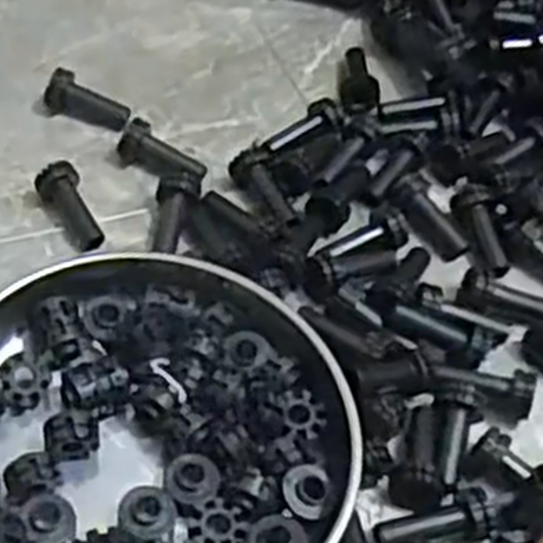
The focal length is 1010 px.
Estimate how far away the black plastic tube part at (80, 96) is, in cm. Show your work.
Endpoints: (47, 85), (126, 125)
Actual size ≈ 3.9 cm
Size in pixels = √((126 − 47)² + (125 − 85)²) = 89 px
Distance = focal length × actual size ÷ size in pixels = 1010 × 3.9 ÷ 89 = 44.3 cm
